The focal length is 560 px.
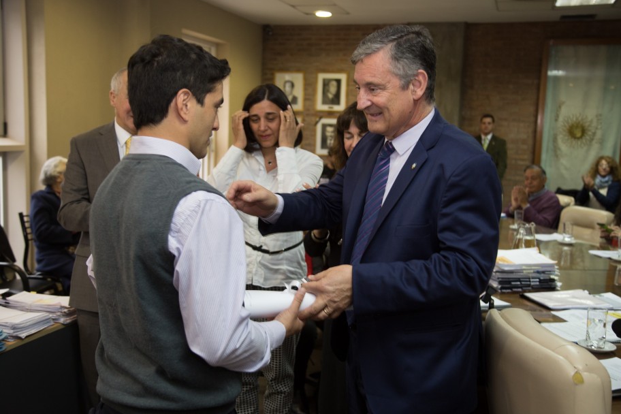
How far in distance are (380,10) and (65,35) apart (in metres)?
4.78

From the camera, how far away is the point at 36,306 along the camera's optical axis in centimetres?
228

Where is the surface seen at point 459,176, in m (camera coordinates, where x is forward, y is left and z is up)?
(1.46, -0.39, 0.08)

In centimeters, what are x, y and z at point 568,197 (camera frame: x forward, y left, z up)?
(689, -319, 11)

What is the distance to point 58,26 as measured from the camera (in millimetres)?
5441

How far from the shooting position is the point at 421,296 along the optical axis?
4.76 feet

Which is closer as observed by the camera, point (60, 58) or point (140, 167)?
point (140, 167)

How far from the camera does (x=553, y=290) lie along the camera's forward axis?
2.69 metres

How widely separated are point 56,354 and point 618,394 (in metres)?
1.98

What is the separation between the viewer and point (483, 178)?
1.47m

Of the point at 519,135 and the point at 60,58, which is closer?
the point at 60,58

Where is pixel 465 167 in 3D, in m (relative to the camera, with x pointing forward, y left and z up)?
(1.46, -0.41, 0.10)

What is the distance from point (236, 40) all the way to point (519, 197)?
579 cm

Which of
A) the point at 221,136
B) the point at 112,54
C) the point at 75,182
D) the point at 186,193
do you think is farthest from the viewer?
the point at 221,136

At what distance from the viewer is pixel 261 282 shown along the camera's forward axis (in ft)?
8.85

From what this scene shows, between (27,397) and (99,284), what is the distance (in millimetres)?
1105

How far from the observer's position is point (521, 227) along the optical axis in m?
3.85

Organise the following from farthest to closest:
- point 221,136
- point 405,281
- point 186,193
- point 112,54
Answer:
point 221,136, point 112,54, point 405,281, point 186,193

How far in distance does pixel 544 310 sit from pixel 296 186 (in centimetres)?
125

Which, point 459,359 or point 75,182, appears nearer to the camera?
point 459,359

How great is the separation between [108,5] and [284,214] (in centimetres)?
537

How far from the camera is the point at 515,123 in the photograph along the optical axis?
9.53 meters

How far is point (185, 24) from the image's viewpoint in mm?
7645
